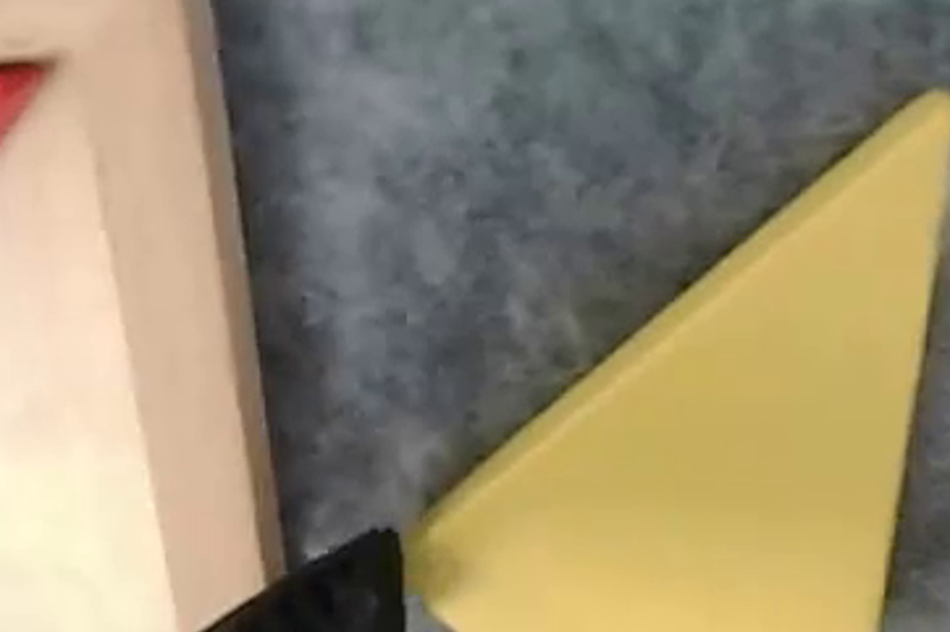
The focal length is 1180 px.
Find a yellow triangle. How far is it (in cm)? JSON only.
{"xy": [728, 520], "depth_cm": 11.5}
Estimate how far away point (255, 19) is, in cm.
10.6
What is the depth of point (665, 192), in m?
0.111
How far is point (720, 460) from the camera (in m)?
0.112
